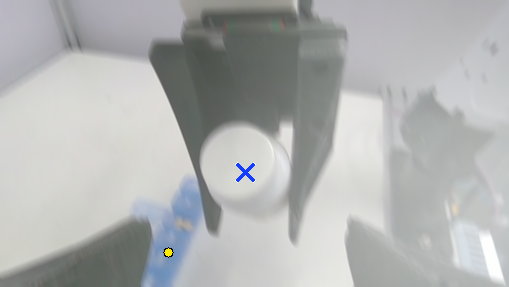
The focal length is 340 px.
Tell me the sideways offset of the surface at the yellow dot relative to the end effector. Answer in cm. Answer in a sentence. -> I'd say 8.7cm left.
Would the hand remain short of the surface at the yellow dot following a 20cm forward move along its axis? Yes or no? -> no
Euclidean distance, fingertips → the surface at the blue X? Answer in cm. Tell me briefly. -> Approximately 3.1cm.
